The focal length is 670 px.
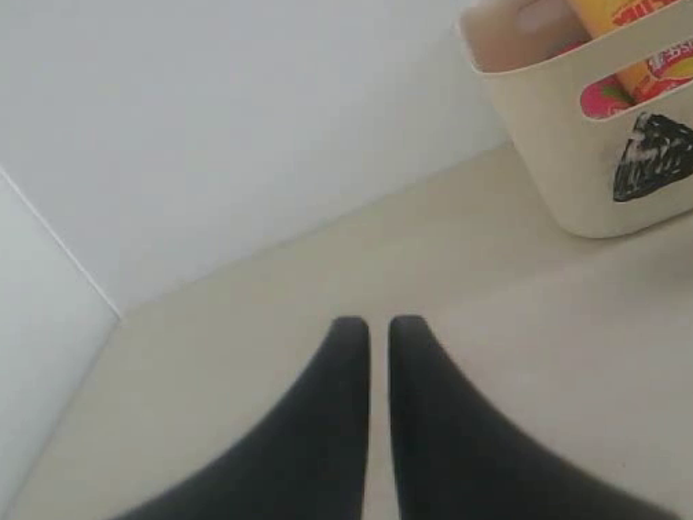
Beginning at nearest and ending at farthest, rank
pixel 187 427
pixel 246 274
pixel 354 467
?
pixel 354 467, pixel 187 427, pixel 246 274

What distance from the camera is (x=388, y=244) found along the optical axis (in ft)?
1.758

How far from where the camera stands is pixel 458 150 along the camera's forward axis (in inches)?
23.34

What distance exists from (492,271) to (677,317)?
12.7 cm

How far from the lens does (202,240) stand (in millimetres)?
654

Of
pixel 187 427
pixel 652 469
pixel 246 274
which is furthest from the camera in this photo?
pixel 246 274

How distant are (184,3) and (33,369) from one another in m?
0.327

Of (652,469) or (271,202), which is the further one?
(271,202)

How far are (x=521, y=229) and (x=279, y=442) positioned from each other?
40.5 centimetres

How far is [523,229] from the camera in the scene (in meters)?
0.459

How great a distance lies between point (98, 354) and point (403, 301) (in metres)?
0.355

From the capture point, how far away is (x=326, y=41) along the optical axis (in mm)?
538

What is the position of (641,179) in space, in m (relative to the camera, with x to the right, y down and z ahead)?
(0.163, -0.044, 0.366)

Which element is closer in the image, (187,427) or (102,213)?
(187,427)

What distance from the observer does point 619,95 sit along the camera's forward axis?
38.7 cm

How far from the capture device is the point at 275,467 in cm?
7.1

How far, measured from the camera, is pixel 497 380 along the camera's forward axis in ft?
1.144

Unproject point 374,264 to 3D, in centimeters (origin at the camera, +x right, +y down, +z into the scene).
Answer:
(2.2, 0.4, 51.8)

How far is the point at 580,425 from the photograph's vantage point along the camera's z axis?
0.301 m

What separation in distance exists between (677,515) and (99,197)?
1.760ft

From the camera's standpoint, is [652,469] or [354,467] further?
[652,469]

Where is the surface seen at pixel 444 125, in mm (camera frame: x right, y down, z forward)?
(86, -117, 579)

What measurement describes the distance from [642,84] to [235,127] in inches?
13.40
